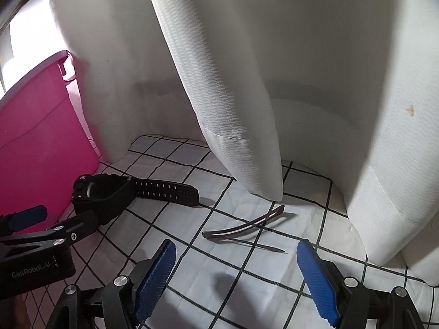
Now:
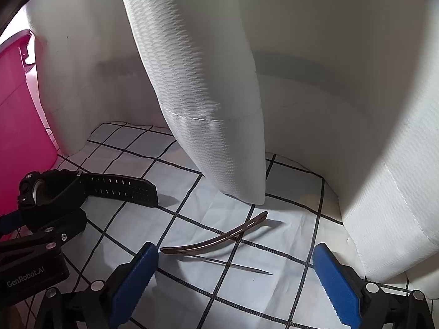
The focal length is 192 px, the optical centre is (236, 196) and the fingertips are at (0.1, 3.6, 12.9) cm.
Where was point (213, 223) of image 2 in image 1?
[242, 215]
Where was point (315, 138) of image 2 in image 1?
[321, 148]
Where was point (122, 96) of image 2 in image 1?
[160, 113]
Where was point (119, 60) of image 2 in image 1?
[156, 82]
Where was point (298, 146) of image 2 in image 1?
[309, 154]
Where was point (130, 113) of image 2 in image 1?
[168, 128]
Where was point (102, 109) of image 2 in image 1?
[141, 124]
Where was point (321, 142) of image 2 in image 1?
[326, 150]
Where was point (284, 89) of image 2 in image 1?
[294, 110]
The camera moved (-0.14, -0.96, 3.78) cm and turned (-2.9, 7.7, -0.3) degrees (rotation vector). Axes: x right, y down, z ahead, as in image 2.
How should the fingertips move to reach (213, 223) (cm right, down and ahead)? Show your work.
Match in image 1: (242, 215)
Lens distortion: small
Corrected for the turn = (242, 215) rotated by (2.9, -7.7, 0.3) degrees = (216, 205)
Parallax in y = 205 − 223 = -18 px
Pixels from centre = 205 − 196 = 9 px
Depth = (focal length × move down − pixels from centre × move ahead) ÷ parallax = (192 × (-0.96) − 9 × 3.78) ÷ (-18) = (-184.32 − 34.02) ÷ (-18) = -218.34 ÷ (-18) = 12.1 cm
Right of the camera = (x − centre x) × depth ÷ focal length = (213 − 236) × 12.1 ÷ 192 = -1.4 cm
Down from the camera = (y − centre y) × depth ÷ focal length = (223 − 196) × 12.1 ÷ 192 = 1.7 cm
Offset = (right, down, depth) − fingertips = (-1.4, 1.7, 12.1) − (0.1, 3.6, 12.9) = (-1.5, -1.9, -0.8) cm
Would the fingertips close on that exact spot? no
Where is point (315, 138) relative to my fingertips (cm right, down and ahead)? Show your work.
Match in image 1: (321, 148)
Lens distortion: too large to triangulate
Estimated depth ≈ 13.1 cm
Right of the camera ≈ 5.9 cm
Down from the camera ≈ -4.3 cm
Offset = (right, down, depth) − fingertips = (5.9, -4.3, 13.1) − (0.1, 3.6, 12.9) = (5.8, -7.9, 0.2) cm
Would the fingertips close on that exact spot? no
